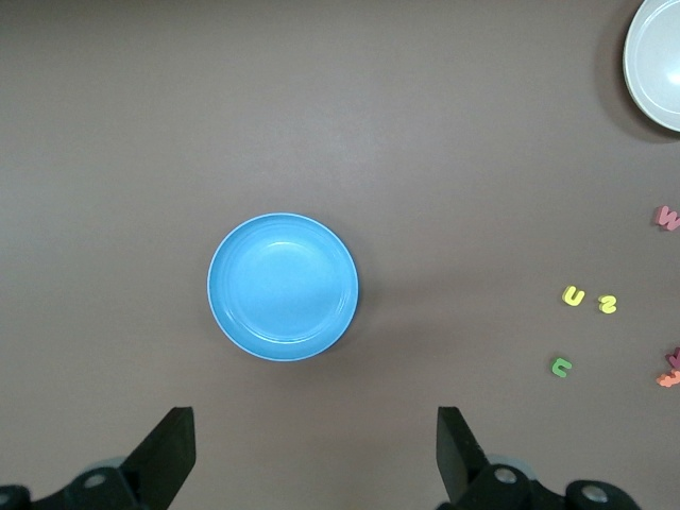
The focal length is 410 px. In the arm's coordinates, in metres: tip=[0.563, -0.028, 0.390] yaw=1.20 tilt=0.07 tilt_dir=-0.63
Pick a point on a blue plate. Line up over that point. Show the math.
Blue plate: at (282, 273)
Spot straight below the gripper: (340, 262)
Gap right in the image ≈ -0.079 m
Gap up in the image ≈ -0.015 m
Image right, in the arm's axes = (cos(yaw), sin(yaw)) = (cos(1.20), sin(1.20)) = (0.362, 0.932)
Image up, in the arm's axes = (-sin(yaw), cos(yaw)) = (-0.932, 0.362)
Move = gap right × image right + gap up × image up = -0.079 × (0.362, 0.932) + (-0.015) × (-0.932, 0.362) = (-0.015, -0.079) m
Goal = tip + move = (0.563, -0.028) + (-0.015, -0.079) = (0.548, -0.107) m
Length of the move = √((-0.015)² + (-0.079)²) = 0.080 m
Already lined up (within 0.02 m)? 0.080 ≥ 0.02, so no
